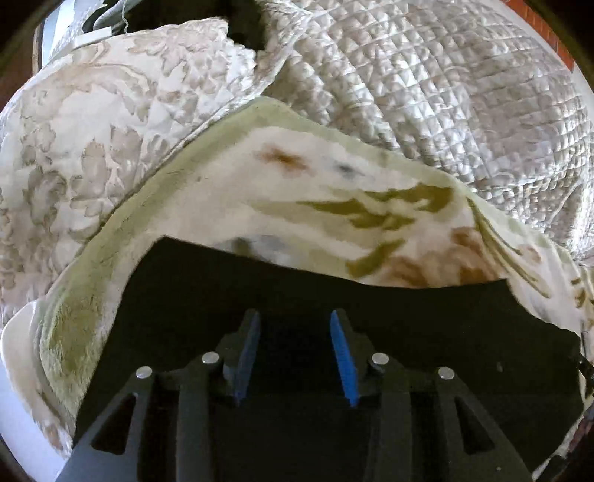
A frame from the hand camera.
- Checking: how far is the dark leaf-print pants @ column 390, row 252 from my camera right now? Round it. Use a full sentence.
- I can't find the dark leaf-print pants in this picture.
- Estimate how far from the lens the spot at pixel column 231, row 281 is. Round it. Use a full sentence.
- The scene depth at the spot at pixel column 231, row 281 is 13 centimeters.
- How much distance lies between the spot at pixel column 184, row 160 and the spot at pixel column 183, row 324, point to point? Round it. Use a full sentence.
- The direct distance between the spot at pixel column 184, row 160 and the spot at pixel column 183, row 324 works out to 16 centimeters.
